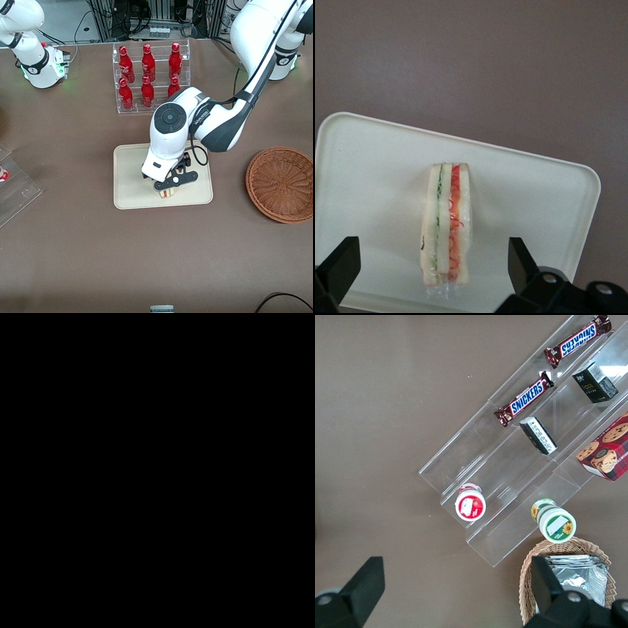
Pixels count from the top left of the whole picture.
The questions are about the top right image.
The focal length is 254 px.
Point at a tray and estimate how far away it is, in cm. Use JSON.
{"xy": [363, 170], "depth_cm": 33.6}
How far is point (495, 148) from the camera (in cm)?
33.7
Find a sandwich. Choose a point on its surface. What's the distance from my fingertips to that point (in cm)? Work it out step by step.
Where the fingertips would meet: pixel (436, 240), depth ≈ 16.3 cm
Sandwich: pixel (447, 228), depth ≈ 29.1 cm
Forward = object depth − fingertip depth = 29.1 − 16.3 = 12.8 cm
Right of the fingertips ≈ 0.4 cm
Down from the fingertips ≈ 2.7 cm
Straight-line distance = √(forward² + right² + down²) = √(12.8² + 0.4² + 2.7²) = 13.1 cm
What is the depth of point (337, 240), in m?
0.348
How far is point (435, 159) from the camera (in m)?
0.337
